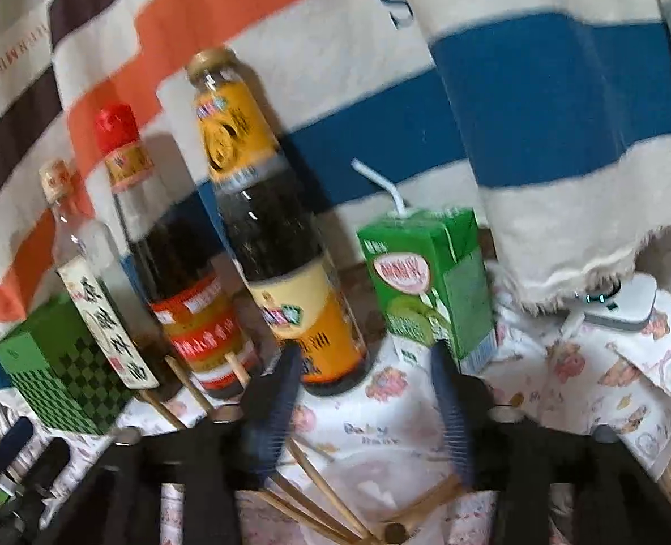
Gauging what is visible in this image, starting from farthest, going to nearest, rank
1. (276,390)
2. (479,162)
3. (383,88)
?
1. (383,88)
2. (479,162)
3. (276,390)

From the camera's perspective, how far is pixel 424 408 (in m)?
0.22

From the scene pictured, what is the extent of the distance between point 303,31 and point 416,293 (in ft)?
0.59

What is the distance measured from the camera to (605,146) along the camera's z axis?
3.88 inches

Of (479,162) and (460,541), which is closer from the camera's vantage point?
(479,162)

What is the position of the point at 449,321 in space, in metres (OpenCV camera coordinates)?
(0.064, 0.028, 0.186)

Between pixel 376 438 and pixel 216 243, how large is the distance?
0.665 ft

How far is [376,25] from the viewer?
17.8cm

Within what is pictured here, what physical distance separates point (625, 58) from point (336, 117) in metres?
0.18

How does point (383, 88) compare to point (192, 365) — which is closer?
point (383, 88)

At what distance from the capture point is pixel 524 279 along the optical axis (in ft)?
0.43

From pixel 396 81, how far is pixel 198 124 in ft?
0.42

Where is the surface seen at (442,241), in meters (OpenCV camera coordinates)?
(0.055, -0.016, 0.172)

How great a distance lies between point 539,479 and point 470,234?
151 millimetres

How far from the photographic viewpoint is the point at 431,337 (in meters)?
0.21

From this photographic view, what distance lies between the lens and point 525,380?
20.0 centimetres

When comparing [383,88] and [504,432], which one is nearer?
[504,432]

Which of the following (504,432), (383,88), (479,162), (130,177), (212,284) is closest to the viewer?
(504,432)

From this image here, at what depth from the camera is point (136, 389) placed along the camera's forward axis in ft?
1.02

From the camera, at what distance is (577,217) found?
0.360ft

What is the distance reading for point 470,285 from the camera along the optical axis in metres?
0.19

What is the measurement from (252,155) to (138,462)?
0.548 ft

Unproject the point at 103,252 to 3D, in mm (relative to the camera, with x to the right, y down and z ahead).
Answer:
(-215, -16, 269)
